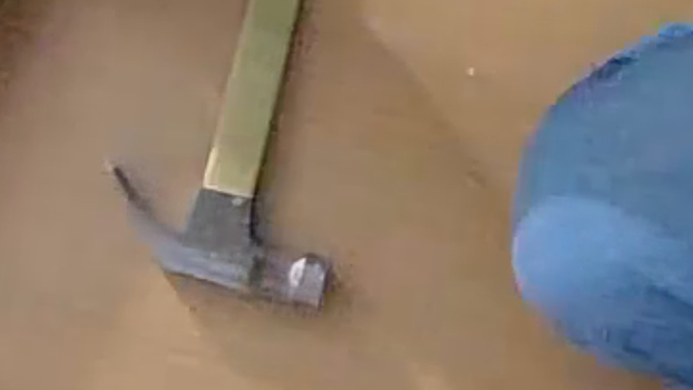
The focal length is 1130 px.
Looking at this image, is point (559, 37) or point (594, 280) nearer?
point (594, 280)

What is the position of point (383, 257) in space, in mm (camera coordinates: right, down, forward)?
(19, 32, 606)

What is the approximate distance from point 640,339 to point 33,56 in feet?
1.112

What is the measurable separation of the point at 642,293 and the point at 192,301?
239 millimetres

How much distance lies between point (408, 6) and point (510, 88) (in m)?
0.072

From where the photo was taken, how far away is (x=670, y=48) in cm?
50.0

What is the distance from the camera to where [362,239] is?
60.5 cm

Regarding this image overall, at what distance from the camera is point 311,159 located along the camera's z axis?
1.992 feet

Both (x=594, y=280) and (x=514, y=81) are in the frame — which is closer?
(x=594, y=280)

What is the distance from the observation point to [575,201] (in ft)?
1.600

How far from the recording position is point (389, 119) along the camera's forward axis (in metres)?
0.617

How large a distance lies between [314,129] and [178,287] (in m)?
0.112

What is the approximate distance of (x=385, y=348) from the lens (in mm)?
597

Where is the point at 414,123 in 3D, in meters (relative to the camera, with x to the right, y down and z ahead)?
(0.036, -0.039, 0.618)

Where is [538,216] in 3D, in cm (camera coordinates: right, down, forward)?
(8.1, 0.9, 49.4)

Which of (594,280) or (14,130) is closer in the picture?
(594,280)

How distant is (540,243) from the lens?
49.4 cm

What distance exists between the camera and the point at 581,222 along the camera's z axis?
0.486 metres

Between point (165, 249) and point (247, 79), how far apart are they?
0.102 metres

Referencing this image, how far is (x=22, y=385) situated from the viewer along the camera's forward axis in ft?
1.947

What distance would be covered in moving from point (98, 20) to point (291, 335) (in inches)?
7.91
